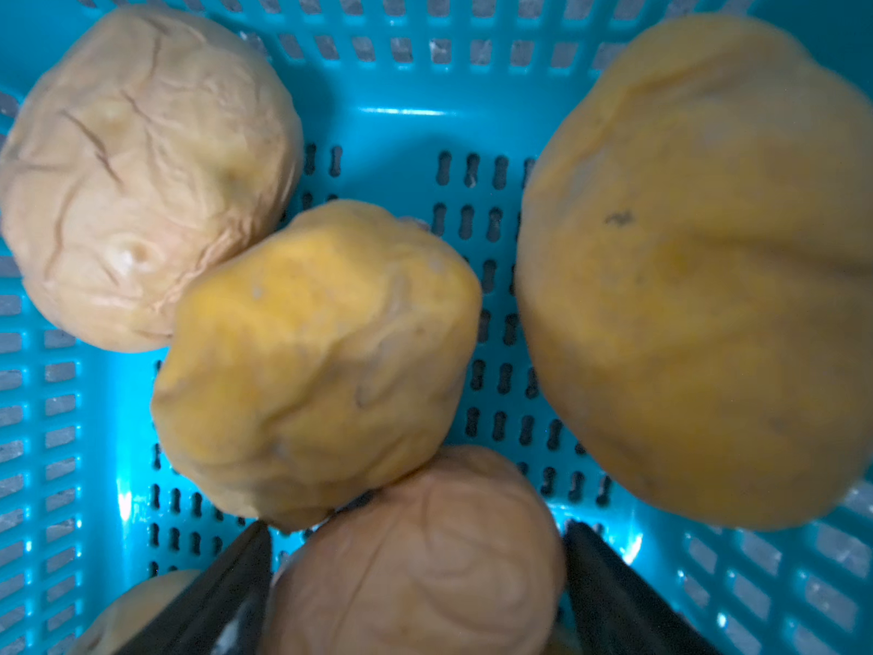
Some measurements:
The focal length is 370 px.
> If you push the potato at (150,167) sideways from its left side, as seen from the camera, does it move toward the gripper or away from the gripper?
Toward the gripper.
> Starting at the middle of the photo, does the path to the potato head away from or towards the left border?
Towards.
